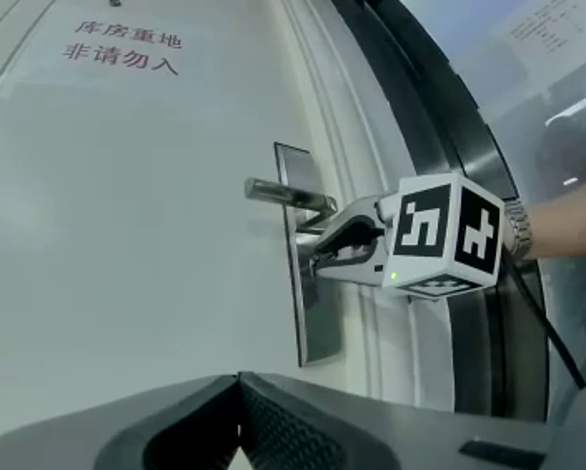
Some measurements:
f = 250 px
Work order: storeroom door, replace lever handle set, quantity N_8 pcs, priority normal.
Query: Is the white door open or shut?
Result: Shut
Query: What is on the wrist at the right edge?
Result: A metal-band watch
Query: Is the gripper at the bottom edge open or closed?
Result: The gripper looks closed, with its fingertips together.
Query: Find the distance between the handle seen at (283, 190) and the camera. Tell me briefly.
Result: 28.2 centimeters from the camera.
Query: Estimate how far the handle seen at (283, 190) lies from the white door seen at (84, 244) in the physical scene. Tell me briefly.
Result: About 22.6 centimeters.
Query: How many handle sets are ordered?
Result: N_8 pcs
